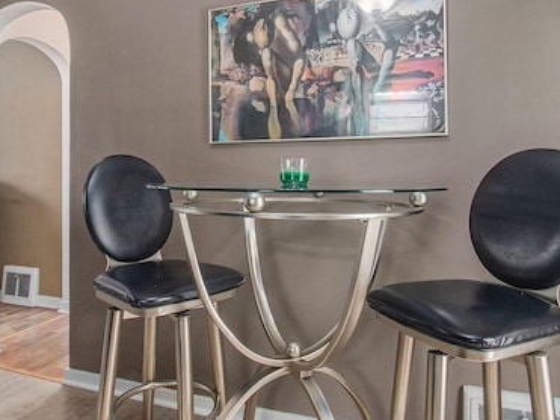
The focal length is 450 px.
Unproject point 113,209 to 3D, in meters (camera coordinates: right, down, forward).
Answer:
(-0.66, -0.01, 1.75)

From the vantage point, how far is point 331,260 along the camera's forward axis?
204 centimetres

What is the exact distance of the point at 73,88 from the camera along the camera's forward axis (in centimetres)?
247

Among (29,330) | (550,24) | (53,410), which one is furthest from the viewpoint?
(29,330)

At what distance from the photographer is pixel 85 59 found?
2428 millimetres

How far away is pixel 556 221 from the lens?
1.32 meters

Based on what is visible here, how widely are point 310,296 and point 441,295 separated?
825 millimetres

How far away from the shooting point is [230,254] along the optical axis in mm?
2220

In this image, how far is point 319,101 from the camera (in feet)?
6.54

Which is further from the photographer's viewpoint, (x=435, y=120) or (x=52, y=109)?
(x=52, y=109)

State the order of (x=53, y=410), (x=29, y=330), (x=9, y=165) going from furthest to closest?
(x=9, y=165)
(x=29, y=330)
(x=53, y=410)

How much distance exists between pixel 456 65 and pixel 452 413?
1.41m

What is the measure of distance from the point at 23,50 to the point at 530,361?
14.3 ft

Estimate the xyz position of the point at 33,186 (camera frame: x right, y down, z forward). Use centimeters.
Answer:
(-221, -22, 394)

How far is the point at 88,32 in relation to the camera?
241 centimetres

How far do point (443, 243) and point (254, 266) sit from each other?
816mm

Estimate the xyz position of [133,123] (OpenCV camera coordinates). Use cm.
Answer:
(-79, -47, 235)

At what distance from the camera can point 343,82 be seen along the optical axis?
1.94m

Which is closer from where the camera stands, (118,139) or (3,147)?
(118,139)

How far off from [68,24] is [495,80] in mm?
2261

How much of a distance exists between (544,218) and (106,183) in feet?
4.97

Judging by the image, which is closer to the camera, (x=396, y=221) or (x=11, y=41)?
(x=396, y=221)

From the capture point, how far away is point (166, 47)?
7.39ft
